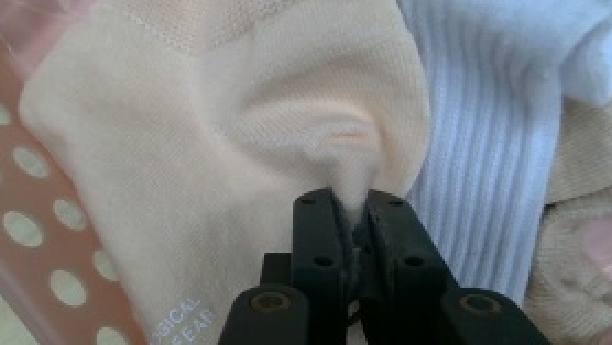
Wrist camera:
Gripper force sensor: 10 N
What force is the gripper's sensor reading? 10 N
Tell me the distance from the viewpoint to the white ribbed sock near (492, 130). Use centimeters. 9.7
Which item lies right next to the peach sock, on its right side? the white ribbed sock
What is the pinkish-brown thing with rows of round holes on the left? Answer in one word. basket
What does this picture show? A black gripper is pinching a peach sock, with a white ribbed sock and a beige one beside it, in a pinkish-brown basket with round holes.
